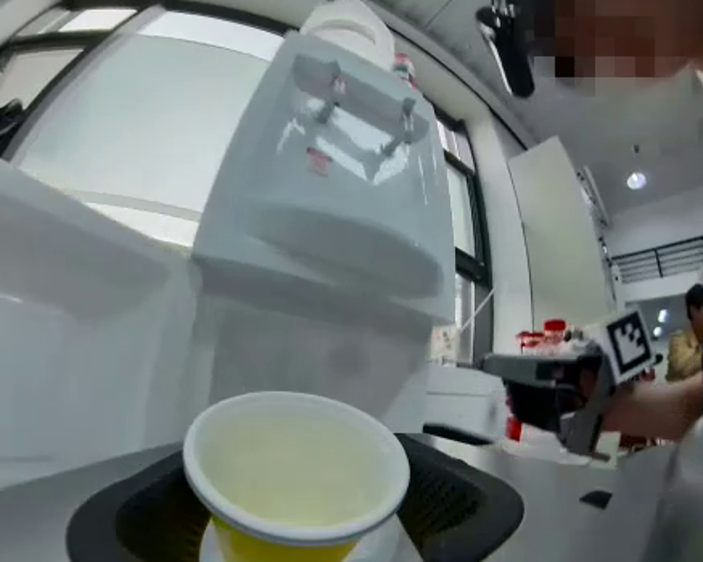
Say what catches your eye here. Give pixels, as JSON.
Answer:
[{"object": "cup", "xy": [293, 493]}, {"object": "white water dispenser", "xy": [328, 187]}]

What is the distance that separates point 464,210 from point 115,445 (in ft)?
6.537

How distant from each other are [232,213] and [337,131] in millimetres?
221

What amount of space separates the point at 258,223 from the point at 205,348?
0.383 ft

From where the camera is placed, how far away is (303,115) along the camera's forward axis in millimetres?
294

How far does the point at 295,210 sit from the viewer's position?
0.194 meters

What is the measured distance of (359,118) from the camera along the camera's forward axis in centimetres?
35.3

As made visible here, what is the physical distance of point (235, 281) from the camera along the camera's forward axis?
0.206m

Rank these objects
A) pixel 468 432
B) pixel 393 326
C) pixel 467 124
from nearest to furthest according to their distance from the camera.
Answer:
pixel 393 326 < pixel 468 432 < pixel 467 124

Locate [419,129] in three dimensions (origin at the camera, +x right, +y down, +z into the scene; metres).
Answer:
(0.119, -0.252, 0.389)

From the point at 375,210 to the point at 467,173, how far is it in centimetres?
191.6

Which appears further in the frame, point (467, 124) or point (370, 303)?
point (467, 124)

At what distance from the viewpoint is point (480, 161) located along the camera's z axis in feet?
6.198

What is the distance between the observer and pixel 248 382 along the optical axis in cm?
19.2

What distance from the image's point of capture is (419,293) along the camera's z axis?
10.34 inches

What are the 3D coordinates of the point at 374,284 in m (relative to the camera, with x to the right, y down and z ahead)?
(0.021, 0.003, 0.234)

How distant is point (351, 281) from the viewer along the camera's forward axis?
8.75 inches

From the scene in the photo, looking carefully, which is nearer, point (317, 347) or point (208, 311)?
point (208, 311)
